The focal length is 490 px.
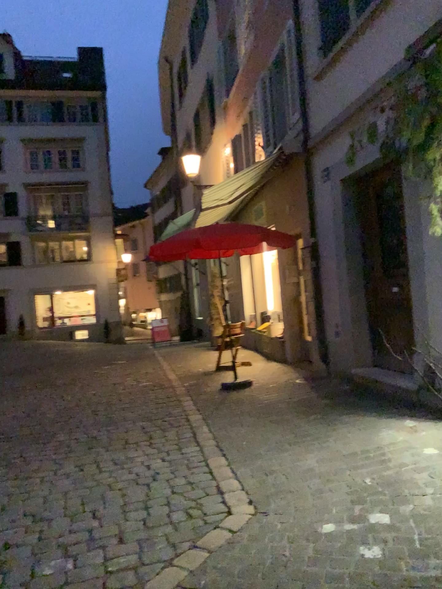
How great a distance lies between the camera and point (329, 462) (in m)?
3.38

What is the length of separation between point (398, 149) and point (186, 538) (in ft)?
10.1

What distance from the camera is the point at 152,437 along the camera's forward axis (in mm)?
4441

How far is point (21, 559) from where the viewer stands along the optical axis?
2.55 m

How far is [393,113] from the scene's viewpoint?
3826mm

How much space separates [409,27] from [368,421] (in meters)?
3.32

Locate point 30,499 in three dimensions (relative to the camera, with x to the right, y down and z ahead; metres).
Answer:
(-1.28, 1.42, 3.29)

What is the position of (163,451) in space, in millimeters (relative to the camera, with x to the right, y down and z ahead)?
(-469, 1351, 4055)

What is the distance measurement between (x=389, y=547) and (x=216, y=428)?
7.67 ft

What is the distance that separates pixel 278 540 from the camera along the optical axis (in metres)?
2.48

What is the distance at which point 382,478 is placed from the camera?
3.02 metres

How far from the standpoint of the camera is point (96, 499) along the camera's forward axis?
322cm

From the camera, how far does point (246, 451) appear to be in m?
3.82

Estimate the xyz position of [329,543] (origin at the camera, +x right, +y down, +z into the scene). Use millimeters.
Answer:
(536, 1251, 2400)

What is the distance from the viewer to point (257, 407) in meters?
5.00
